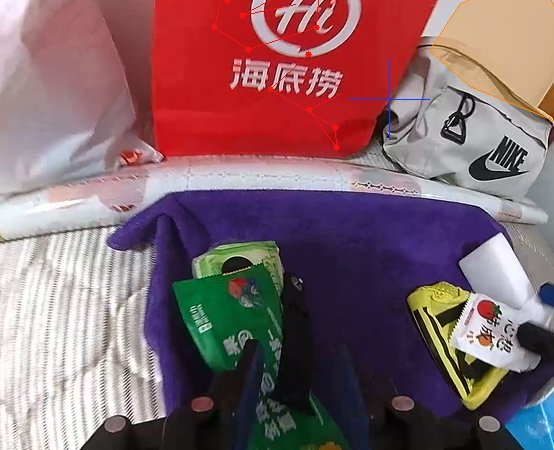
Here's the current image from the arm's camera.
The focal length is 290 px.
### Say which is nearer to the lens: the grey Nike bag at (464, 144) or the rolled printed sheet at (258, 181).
The rolled printed sheet

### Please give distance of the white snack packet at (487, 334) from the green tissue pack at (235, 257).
0.188 m

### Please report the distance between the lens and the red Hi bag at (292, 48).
0.207 m

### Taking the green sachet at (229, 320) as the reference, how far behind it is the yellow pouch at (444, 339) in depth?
0.034 m

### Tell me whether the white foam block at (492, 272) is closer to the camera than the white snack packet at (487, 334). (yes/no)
No

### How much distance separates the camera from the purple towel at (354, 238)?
0.237 m

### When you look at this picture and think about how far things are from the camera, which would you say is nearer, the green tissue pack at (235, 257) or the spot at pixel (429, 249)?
The green tissue pack at (235, 257)

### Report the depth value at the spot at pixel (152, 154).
0.259 m

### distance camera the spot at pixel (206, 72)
0.213 m

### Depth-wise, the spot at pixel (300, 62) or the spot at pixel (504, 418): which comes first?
The spot at pixel (504, 418)

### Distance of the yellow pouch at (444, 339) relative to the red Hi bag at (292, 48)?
0.254 m

